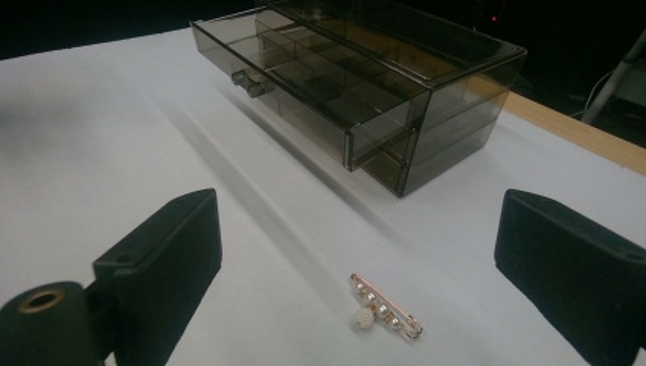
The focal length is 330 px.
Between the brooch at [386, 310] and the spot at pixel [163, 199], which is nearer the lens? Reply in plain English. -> In the depth comparison of the spot at pixel [163, 199] and the brooch at [386, 310], the closer one is the brooch at [386, 310].
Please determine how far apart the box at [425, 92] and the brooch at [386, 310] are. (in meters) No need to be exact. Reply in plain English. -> The box at [425, 92] and the brooch at [386, 310] are 0.14 m apart.
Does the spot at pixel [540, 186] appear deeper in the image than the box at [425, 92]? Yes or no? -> yes
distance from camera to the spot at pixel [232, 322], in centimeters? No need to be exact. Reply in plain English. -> In this image, the depth of the spot at pixel [232, 322] is roughly 21 cm.
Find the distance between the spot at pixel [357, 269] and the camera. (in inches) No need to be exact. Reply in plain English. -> From where the picture was taken, the spot at pixel [357, 269] is about 9 in away.
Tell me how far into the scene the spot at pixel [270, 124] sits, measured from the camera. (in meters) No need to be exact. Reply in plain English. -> The spot at pixel [270, 124] sits 0.36 m from the camera.
